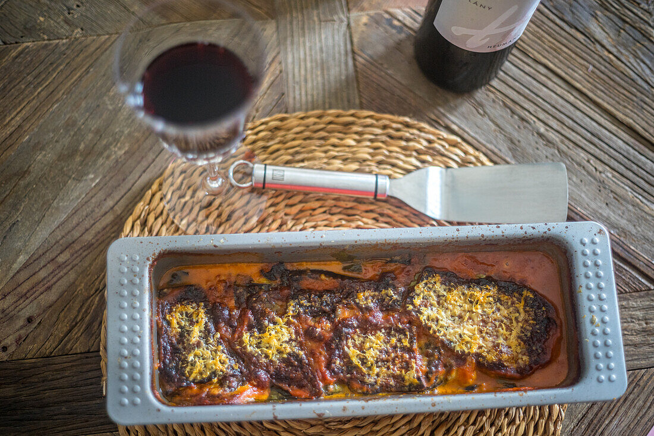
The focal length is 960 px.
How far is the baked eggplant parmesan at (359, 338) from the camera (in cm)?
57.4
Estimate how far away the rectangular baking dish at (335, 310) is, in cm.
55.8
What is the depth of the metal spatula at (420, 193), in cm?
61.2
